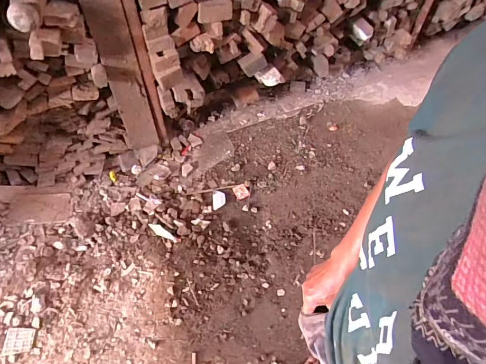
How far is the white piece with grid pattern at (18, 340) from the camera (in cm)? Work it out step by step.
Edges: (0, 355), (35, 329)
True size ≈ 17.4 cm
Size in the image = √((35 - 0)² + (355 - 329)²) = 44 px
Focal length ≈ 350 px
Depth = focal length × true size / size in the image = 350 × 17.4 / 44 = 138.4 cm
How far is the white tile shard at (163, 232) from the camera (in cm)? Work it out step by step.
Edges: (151, 223), (173, 241)
True size ≈ 13.6 cm
Size in the image = √((173 - 151)² + (241 - 223)²) = 28 px
Depth = focal length × true size / size in the image = 350 × 13.6 / 28 = 170.0 cm
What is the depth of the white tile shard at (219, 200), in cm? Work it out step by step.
Edges: (215, 190), (215, 210)
True size ≈ 10.3 cm
Size in the image = 210 - 190 = 20 px
Depth = focal length × true size / size in the image = 350 × 10.3 / 20 = 180.3 cm
